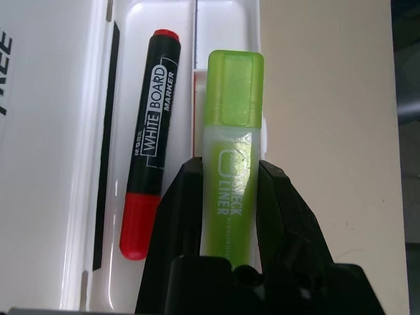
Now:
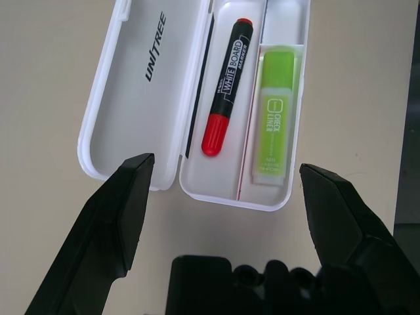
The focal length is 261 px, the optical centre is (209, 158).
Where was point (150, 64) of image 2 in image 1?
out of view
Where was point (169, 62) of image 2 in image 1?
[36, 119]
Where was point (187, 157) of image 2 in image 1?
[98, 268]
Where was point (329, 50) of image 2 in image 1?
[294, 73]
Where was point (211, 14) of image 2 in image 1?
[112, 23]
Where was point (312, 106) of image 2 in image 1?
[281, 160]
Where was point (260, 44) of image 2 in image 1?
[195, 69]
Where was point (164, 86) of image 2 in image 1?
[29, 167]
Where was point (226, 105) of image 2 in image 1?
[151, 176]
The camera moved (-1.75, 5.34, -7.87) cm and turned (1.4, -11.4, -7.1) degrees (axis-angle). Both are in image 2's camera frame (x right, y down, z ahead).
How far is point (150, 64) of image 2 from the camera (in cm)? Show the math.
Same point in image 1: out of view, so can't triangulate
Estimated depth: about 18.4 cm
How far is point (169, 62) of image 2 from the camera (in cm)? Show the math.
Same point in image 1: (36, 119)
Lens distortion: small
Without the rotation = (36, 119) rotated by (-1.4, 11.4, 7.1) degrees = (108, 113)
Parallax in x = 108 - 169 = -61 px
Pixels from centre = 108 - 209 = -101 px
Depth = (focal length * move right - pixels from centre * move ahead) / parallax = (261 * (-1.75) - (-101) * (-7.87)) / (-61) = (-456.75 - 794.87) / (-61) = -1251.62 / (-61) = 20.5 cm
